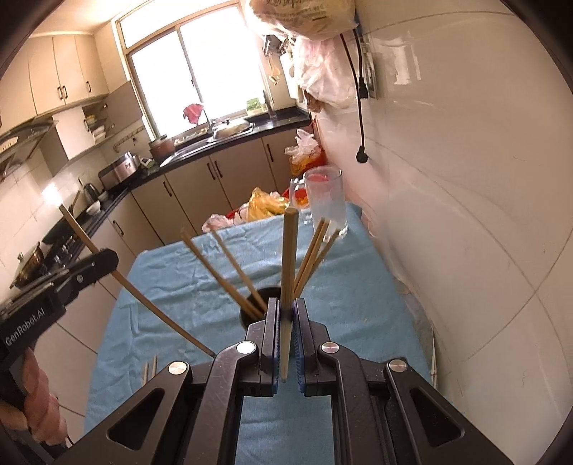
which is nearer, pixel (x=213, y=106) or the blue cloth at (x=178, y=286)
Answer in a sentence.
Answer:
The blue cloth at (x=178, y=286) is closer.
which is nearer, the tiled wall at (x=465, y=214) or pixel (x=208, y=253)
Answer in a sentence.
Answer:
The tiled wall at (x=465, y=214) is closer.
which is nearer, the black holder at (x=256, y=304) or pixel (x=166, y=141)
Answer in a sentence.
Answer:
The black holder at (x=256, y=304) is closer.
which is nearer, pixel (x=366, y=258) or pixel (x=312, y=229)
Answer in a sentence.
Answer:
Pixel (x=366, y=258) is closer.
which is nearer, pixel (x=277, y=318) or pixel (x=234, y=152)
Answer in a sentence.
Answer:
Pixel (x=277, y=318) is closer.
How far is the tiled wall at (x=465, y=214) away from pixel (x=208, y=253)? Tell me briefly.
Answer:
Around 57.6 centimeters, point to point.
